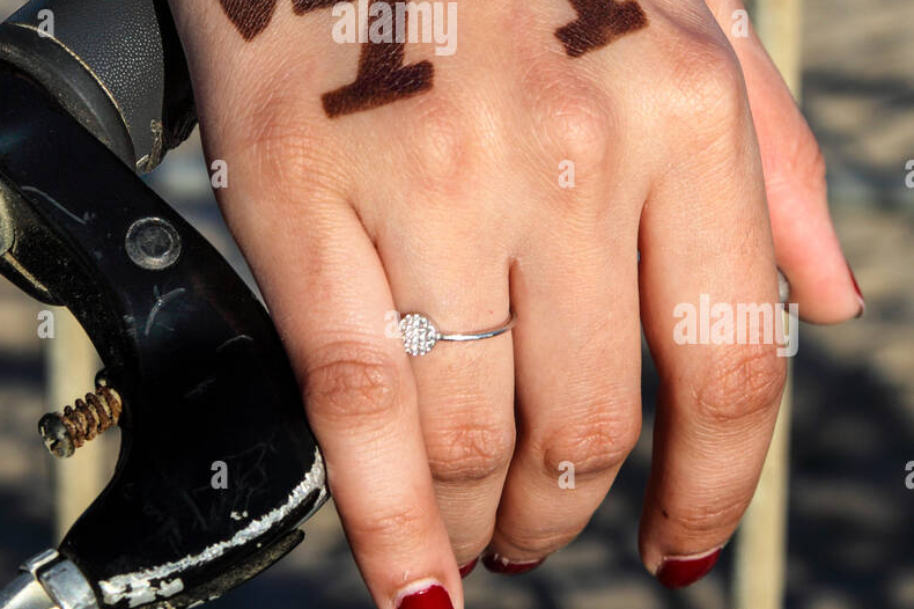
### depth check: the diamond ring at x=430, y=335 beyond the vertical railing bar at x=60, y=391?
no

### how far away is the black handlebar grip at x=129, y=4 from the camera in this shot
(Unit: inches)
It's 18.3 inches away.

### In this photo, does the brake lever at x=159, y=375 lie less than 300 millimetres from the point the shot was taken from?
no

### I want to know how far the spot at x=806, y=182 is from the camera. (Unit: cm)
Somewhere near 48.1 centimetres.

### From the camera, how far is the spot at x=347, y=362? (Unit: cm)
It's 41.5 centimetres away.

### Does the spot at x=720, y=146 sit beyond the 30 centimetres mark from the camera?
yes

